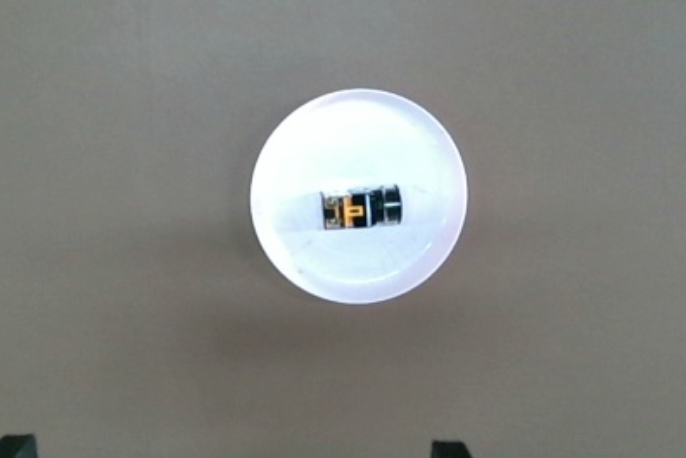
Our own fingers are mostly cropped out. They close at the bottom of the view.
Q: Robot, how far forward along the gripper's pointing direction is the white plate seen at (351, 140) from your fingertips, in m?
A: 0.43 m
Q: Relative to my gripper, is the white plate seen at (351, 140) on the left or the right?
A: Right
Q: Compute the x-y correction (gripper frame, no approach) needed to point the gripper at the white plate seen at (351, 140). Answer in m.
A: 0.07 m right, 0.07 m up
